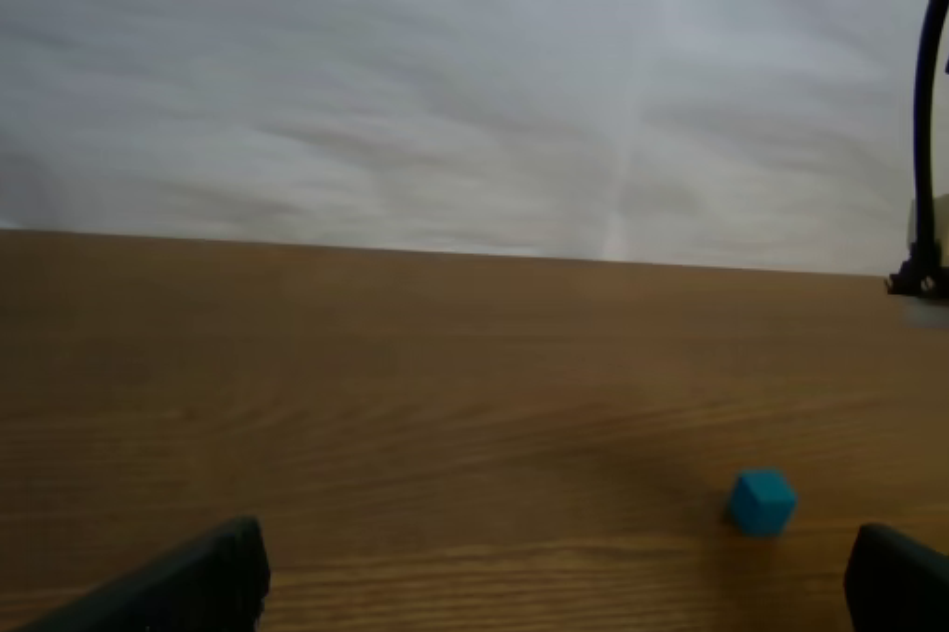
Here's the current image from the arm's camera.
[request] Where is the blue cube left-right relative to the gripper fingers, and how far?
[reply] right: 11.0cm
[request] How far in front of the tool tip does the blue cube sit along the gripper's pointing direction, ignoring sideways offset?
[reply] 20.5cm
